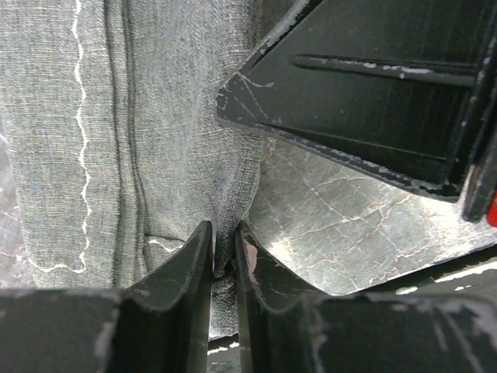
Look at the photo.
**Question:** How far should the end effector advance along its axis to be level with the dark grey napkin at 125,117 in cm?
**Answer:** 6.0

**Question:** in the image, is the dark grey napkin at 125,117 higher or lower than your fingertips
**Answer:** higher

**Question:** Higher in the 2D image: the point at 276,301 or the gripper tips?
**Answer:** the gripper tips

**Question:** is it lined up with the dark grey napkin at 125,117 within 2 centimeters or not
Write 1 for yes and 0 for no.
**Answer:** 0

